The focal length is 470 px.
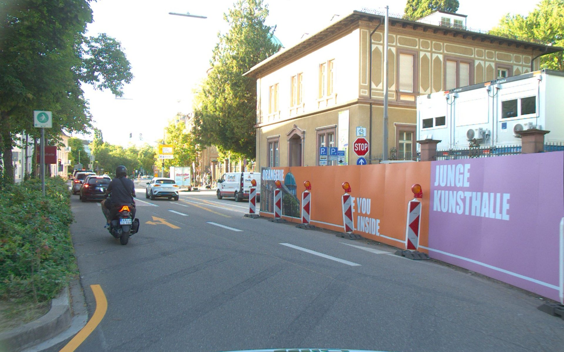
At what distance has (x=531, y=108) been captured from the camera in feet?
70.0

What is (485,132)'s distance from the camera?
68.2 feet

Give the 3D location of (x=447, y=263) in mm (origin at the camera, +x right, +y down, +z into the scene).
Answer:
(3184, 1704, 9385)

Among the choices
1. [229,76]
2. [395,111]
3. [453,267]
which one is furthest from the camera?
[229,76]

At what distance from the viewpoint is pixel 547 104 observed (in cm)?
1833

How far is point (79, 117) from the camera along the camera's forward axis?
110 feet

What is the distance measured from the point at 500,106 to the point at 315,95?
13840 millimetres

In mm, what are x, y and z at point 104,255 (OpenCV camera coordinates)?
(-3391, 1456, 8830)

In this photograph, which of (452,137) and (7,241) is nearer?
(7,241)

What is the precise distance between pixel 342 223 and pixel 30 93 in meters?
10.9

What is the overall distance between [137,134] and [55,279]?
54281 mm

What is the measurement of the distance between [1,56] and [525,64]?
31146 mm

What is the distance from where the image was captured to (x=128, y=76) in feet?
73.8

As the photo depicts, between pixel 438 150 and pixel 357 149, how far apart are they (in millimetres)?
4106

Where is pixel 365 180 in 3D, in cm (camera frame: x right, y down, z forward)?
(222, 19, 1334)

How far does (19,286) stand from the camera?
5527 millimetres

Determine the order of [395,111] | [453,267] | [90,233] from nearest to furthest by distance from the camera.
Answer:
[453,267] → [90,233] → [395,111]

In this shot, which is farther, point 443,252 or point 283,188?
point 283,188

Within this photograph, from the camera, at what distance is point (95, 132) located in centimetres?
3963

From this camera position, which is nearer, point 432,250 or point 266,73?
point 432,250

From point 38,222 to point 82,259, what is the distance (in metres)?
0.95

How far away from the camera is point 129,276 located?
708cm

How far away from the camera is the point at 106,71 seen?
21.6m
